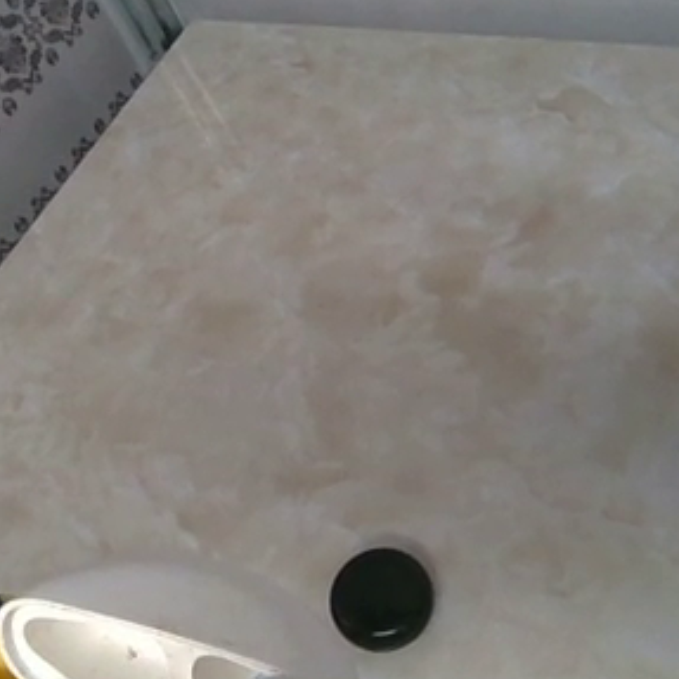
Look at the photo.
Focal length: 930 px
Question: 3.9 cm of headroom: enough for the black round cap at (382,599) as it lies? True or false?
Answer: true

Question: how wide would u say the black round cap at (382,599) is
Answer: 4.7 cm or so.

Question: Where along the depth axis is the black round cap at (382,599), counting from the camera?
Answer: 42.9 cm, roughly.

